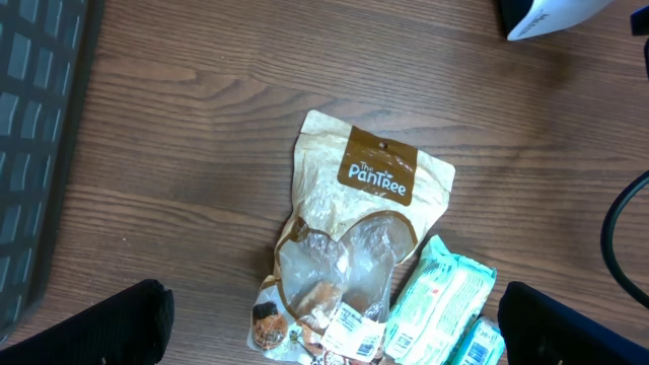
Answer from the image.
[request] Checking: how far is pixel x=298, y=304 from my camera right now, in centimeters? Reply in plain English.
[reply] 29.0 cm, roughly.
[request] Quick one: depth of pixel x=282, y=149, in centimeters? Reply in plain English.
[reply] Estimated at 31.2 cm.
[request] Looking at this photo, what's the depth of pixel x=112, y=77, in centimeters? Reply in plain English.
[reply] 29.8 cm from the camera.
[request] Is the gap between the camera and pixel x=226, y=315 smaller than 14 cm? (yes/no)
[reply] no
